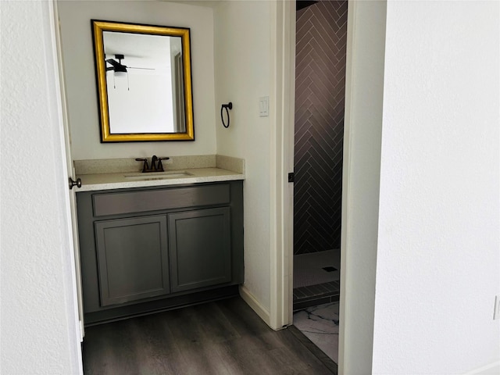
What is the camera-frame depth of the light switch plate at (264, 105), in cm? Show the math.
Opposite edges: (263, 96), (263, 116)
Actual size across the view ≈ 11.7 cm
Size in pixels = 116 - 96 = 20 px
Focal length ≈ 390 px
Depth = focal length * actual size / size in pixels = 390 * 11.7 / 20 = 228.2 cm
